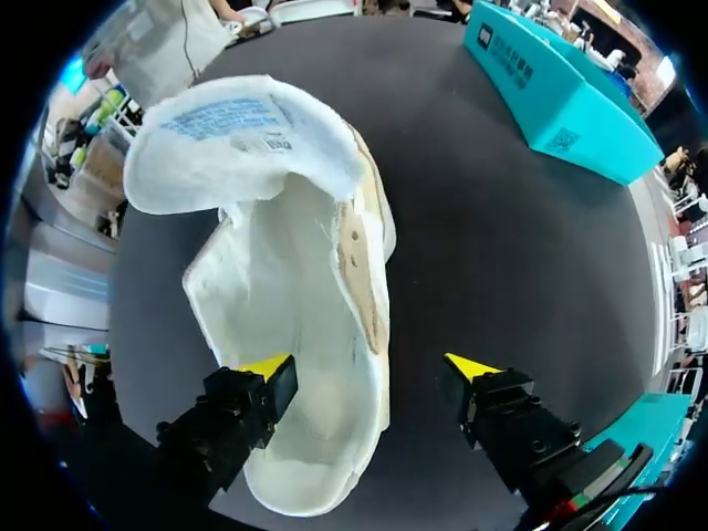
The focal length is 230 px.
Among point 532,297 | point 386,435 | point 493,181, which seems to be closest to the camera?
point 386,435

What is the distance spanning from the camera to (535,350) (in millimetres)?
175

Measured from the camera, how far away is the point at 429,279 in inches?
7.56

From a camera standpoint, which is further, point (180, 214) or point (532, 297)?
point (180, 214)

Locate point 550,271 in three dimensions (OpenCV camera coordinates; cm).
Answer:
(19.0, -0.1, 19.1)

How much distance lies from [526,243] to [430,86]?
0.835 feet

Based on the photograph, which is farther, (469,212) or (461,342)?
(469,212)

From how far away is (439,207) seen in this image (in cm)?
20.6

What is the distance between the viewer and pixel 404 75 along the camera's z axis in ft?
0.839

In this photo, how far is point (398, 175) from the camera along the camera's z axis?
0.702 ft

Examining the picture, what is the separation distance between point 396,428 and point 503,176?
0.277 meters

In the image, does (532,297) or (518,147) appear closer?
(532,297)

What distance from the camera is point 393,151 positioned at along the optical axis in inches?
8.70

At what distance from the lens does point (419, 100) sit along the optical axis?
0.791 feet

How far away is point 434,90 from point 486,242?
237 mm

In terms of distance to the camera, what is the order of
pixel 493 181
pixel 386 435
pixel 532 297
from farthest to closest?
1. pixel 493 181
2. pixel 532 297
3. pixel 386 435

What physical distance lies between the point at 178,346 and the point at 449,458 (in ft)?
0.977

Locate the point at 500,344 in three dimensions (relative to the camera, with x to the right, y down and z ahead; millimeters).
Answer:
(117, 65, 178)

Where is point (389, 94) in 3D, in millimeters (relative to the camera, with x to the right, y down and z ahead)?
(27, -236, 244)

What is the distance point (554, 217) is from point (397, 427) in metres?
0.278

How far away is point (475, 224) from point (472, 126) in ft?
0.471

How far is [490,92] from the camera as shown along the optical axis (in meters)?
0.251

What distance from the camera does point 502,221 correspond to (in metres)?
0.203
